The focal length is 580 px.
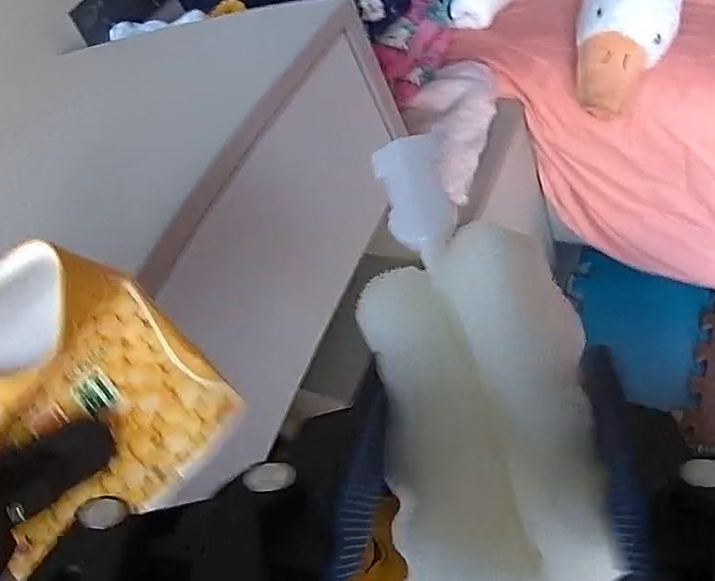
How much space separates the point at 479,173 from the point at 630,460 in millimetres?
629

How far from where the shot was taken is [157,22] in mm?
697

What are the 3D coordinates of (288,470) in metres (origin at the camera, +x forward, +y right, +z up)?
(0.089, -0.012, -0.029)

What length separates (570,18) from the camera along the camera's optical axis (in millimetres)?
696

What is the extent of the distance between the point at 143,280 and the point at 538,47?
0.62 m

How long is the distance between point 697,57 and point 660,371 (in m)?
0.52

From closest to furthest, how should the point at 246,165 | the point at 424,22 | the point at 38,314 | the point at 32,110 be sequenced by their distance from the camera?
the point at 38,314 < the point at 246,165 < the point at 32,110 < the point at 424,22

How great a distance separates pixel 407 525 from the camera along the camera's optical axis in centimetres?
10.8

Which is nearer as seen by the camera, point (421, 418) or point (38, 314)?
point (421, 418)

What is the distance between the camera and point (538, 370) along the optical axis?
0.354ft

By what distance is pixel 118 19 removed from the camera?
2.296ft

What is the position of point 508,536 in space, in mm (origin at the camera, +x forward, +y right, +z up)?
(98, 26, -47)

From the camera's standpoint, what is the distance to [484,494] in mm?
102

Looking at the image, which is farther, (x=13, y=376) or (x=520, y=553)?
(x=13, y=376)

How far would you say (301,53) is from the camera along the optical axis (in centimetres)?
35.8

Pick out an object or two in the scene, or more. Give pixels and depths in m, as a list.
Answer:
- crumpled white tissue (484, 398): 0.109 m
- white cabinet (193, 155): 0.330 m

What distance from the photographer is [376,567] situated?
80.0 centimetres
